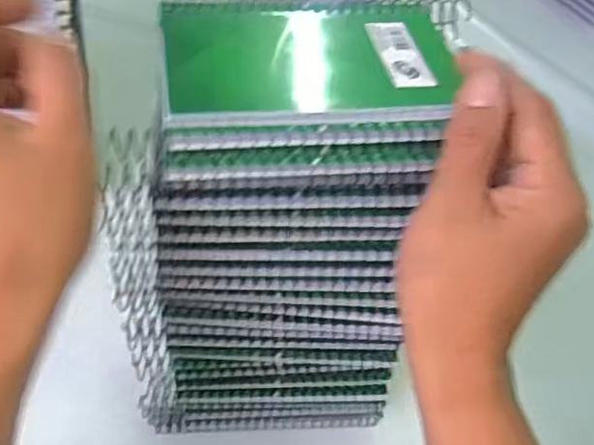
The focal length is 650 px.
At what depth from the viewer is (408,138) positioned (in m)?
0.263

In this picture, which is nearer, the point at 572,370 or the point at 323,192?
the point at 323,192

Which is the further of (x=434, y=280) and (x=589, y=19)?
(x=589, y=19)

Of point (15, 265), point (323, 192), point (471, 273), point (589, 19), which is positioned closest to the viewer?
point (15, 265)

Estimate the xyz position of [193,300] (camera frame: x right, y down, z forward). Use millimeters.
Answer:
(-55, 41, 344)

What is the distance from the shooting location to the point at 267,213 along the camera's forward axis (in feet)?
0.929

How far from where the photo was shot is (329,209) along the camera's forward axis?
0.287 metres

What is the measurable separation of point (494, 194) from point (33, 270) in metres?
0.169

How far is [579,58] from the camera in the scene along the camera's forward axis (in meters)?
0.954

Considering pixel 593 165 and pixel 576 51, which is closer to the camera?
pixel 593 165

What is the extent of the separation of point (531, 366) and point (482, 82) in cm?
72.0

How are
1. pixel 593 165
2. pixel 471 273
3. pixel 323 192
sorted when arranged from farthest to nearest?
pixel 593 165
pixel 323 192
pixel 471 273

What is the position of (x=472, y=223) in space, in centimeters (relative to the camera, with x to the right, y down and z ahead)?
(6.5, 0.0, 24.6)

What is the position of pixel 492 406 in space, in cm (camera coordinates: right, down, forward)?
(7.4, 7.0, 26.0)

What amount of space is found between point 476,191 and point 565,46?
2.706ft

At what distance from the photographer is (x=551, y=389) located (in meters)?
0.878

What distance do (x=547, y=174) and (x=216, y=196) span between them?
5.05 inches

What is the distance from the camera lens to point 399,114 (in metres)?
0.267

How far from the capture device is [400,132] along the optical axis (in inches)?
10.35

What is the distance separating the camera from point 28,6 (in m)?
0.240

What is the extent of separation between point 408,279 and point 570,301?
68.5cm

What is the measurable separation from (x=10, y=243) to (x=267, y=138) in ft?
0.327

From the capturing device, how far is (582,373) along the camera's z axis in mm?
854
